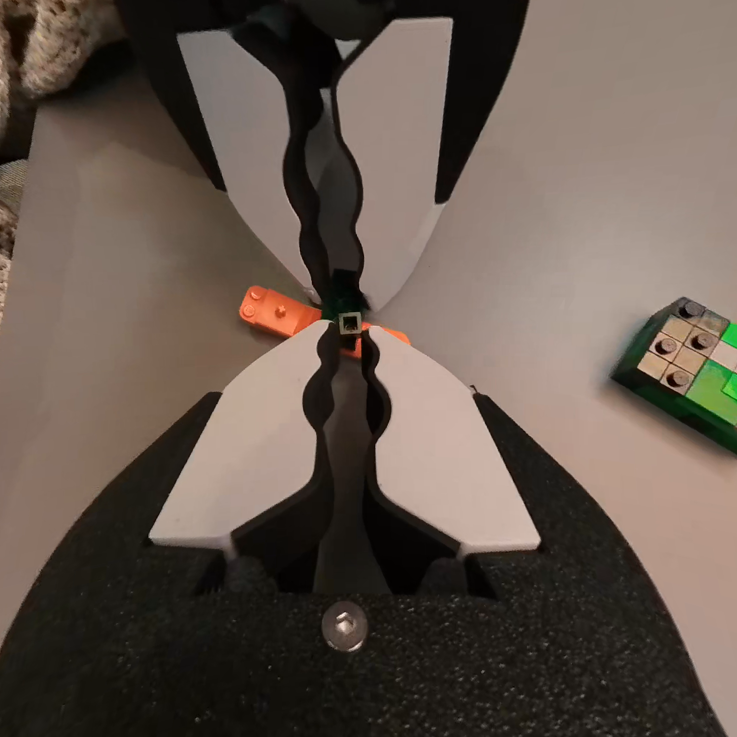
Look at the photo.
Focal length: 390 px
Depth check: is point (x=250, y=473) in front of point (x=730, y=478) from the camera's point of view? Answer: Yes
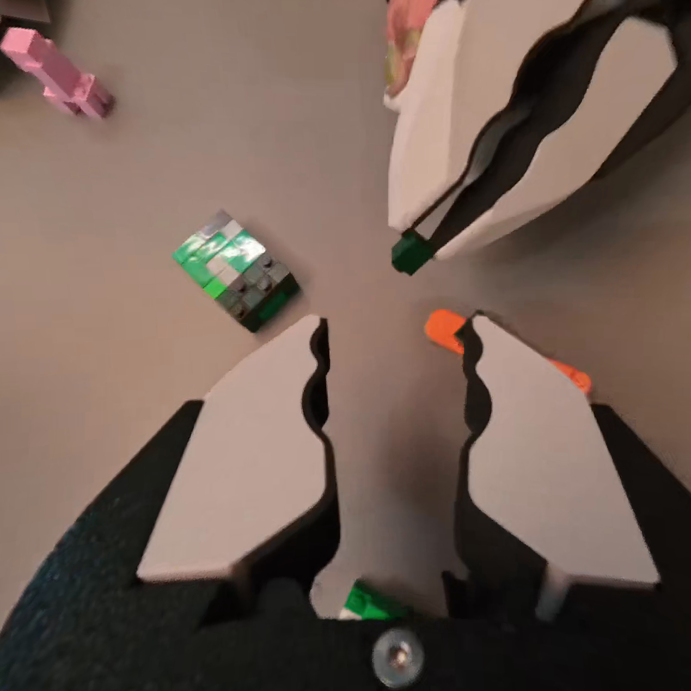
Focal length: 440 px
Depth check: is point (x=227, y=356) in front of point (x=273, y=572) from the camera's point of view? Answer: No
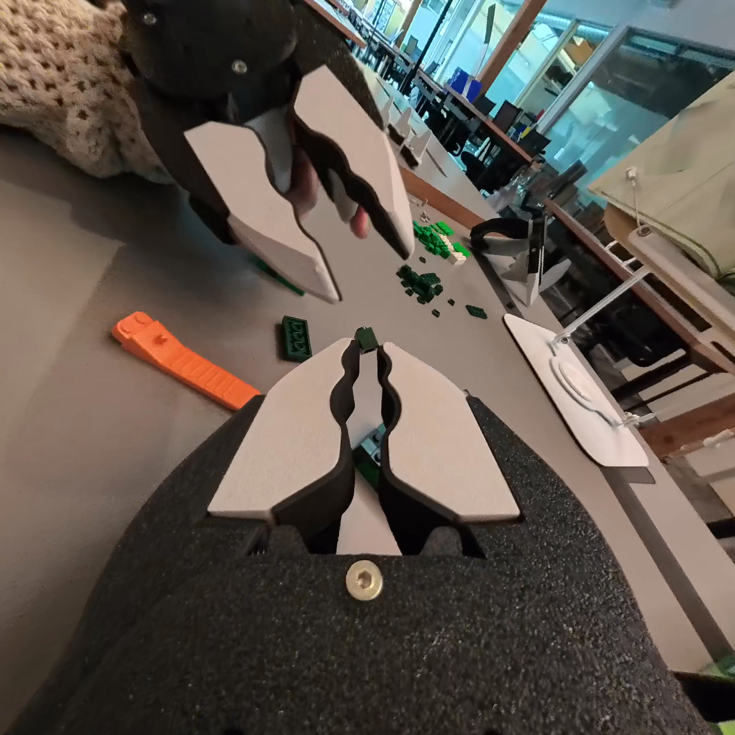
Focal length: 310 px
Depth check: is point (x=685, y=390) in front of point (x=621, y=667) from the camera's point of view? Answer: No
